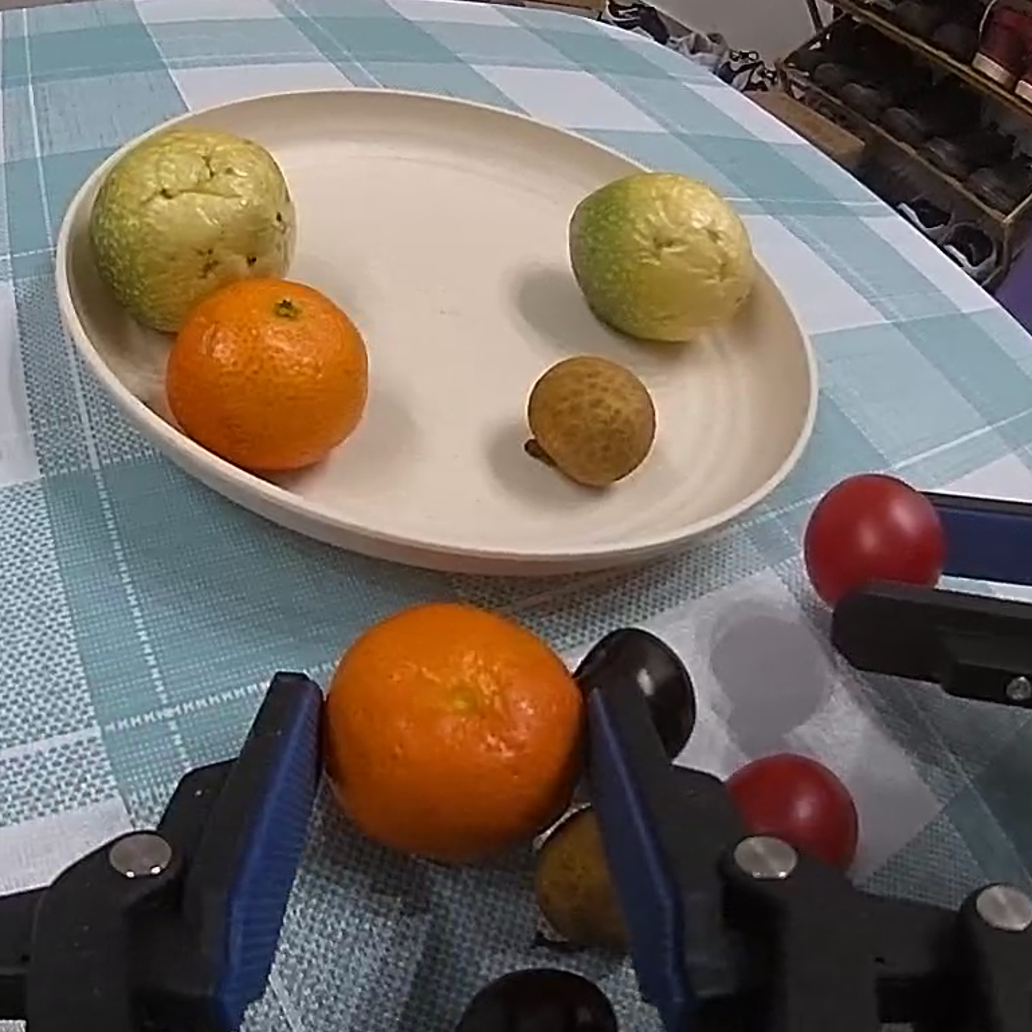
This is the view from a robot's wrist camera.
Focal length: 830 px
Q1. Between the red tomato at x=872, y=533 and the brown round fruit at x=591, y=419, which has the larger pixel column number, counting from the image's left edge: the brown round fruit at x=591, y=419 or the red tomato at x=872, y=533?
A1. The red tomato

Q2. After turning the picture upside down, would the brown round fruit at x=591, y=419 end up nearer the top edge than the larger orange at x=452, y=728?
A2. No

Q3. If fog creeps into the image from the top edge, which of the red tomato at x=872, y=533 or the larger orange at x=452, y=728 is swallowed first?
A3. The red tomato

Q4. If the brown round fruit at x=591, y=419 tows the red tomato at x=872, y=533 behind it, which way is the pair heading in the image, right or left?
A4. Left

